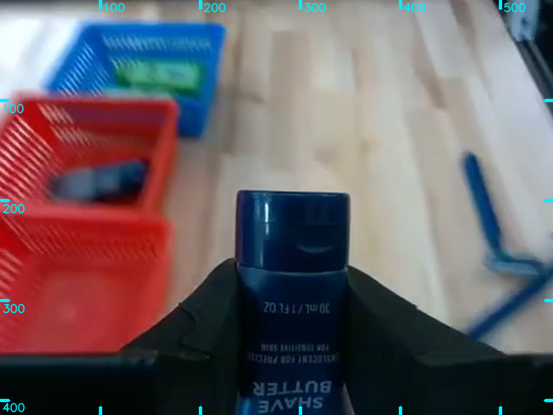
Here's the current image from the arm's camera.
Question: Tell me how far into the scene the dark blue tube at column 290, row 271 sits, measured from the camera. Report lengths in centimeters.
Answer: 8.3 cm

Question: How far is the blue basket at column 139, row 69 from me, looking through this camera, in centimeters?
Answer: 37.8 cm

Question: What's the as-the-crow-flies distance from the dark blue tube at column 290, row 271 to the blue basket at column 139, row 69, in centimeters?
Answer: 36.5 cm

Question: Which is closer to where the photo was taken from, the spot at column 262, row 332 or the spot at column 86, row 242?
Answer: The spot at column 262, row 332

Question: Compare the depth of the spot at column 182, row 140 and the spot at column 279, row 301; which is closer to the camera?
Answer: The spot at column 279, row 301

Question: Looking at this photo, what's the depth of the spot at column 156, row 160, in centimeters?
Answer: 27.3 cm

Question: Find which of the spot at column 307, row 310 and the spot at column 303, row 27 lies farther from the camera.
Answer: The spot at column 303, row 27

